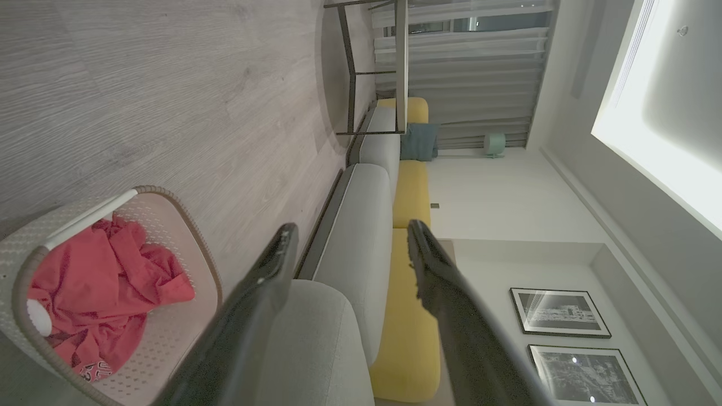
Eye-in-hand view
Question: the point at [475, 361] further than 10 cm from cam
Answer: no

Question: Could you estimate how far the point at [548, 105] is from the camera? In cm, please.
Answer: roughly 380.6 cm

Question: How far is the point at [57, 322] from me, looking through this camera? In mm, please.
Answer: roughly 327 mm

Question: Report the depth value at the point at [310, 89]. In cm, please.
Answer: roughly 138.1 cm

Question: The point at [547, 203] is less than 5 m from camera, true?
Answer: yes

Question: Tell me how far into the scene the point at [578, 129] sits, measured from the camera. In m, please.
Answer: roughly 3.493 m

